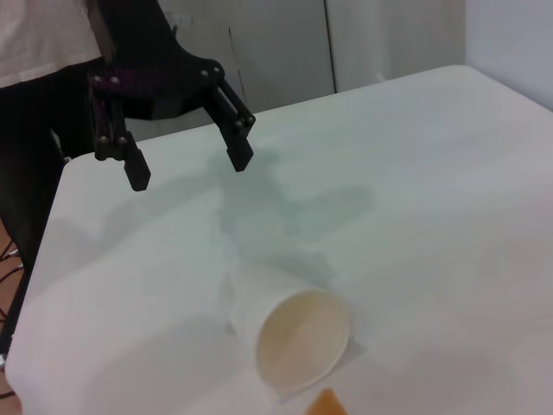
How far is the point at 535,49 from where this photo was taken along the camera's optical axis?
0.653m

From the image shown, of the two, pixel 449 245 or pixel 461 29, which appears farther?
pixel 461 29

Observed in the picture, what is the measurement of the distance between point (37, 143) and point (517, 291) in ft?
4.311

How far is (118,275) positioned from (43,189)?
108.7 cm

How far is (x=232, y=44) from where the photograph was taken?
1.952 m

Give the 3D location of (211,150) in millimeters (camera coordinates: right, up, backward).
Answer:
(-94, 77, -690)

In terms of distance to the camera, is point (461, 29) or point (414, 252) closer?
point (414, 252)

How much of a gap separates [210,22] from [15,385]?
1.705 m

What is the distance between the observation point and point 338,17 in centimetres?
176.4

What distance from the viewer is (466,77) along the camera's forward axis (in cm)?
76.8

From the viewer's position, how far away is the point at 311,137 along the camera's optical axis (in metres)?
0.680

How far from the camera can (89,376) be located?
0.400 meters

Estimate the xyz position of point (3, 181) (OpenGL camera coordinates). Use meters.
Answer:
(-0.731, 0.073, -1.387)

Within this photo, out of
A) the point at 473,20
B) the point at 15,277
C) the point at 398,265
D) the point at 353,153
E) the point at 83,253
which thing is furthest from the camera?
the point at 15,277

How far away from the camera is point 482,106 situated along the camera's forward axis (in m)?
0.681

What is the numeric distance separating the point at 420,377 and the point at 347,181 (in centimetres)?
26.3

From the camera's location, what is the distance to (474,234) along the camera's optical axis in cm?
47.5

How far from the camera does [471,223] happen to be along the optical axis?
48.8 cm

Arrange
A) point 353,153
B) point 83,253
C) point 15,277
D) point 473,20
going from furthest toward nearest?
point 15,277
point 473,20
point 353,153
point 83,253

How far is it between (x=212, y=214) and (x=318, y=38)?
5.105 feet

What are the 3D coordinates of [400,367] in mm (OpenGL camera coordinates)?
(82, -111, -368)

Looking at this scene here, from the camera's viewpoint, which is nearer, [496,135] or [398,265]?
[398,265]

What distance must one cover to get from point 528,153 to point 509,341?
275 mm
